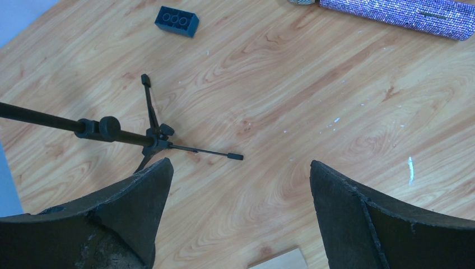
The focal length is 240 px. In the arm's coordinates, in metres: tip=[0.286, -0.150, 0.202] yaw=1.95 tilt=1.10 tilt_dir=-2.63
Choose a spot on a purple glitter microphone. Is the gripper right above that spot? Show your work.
Purple glitter microphone: pixel (442, 18)
Where the gripper would land: (276, 175)
Gap right in the image ≈ 0.203 m
Gap up in the image ≈ 0.180 m
Image right, in the arm's axes = (cos(yaw), sin(yaw)) = (cos(1.95), sin(1.95)) = (-0.370, 0.929)
Image up, in the arm's axes = (-sin(yaw), cos(yaw)) = (-0.929, -0.370)
Move = gap right · image right + gap up · image up = 0.203 · (-0.370, 0.929) + 0.180 · (-0.929, -0.370) = (-0.242, 0.122) m
Goal = tip + move = (0.286, -0.150) + (-0.242, 0.122) = (0.044, -0.028) m
Distance to move = √((-0.242)² + 0.122²) = 0.271 m
Lined up (within 0.02 m)? 0.271 ≥ 0.02, so no
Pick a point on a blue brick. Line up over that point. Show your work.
Blue brick: pixel (175, 21)
Where the gripper would land: (276, 175)
Gap right in the image ≈ -0.153 m
Gap up in the image ≈ 0.245 m
Image right, in the arm's axes = (cos(yaw), sin(yaw)) = (cos(1.95), sin(1.95)) = (-0.370, 0.929)
Image up, in the arm's axes = (-sin(yaw), cos(yaw)) = (-0.929, -0.370)
Move = gap right · image right + gap up · image up = -0.153 · (-0.370, 0.929) + 0.245 · (-0.929, -0.370) = (-0.171, -0.233) m
Goal = tip + move = (0.286, -0.150) + (-0.171, -0.233) = (0.115, -0.383) m
Distance to move = √((-0.171)² + (-0.233)²) = 0.289 m
Already lined up (within 0.02 m)? 0.289 ≥ 0.02, so no
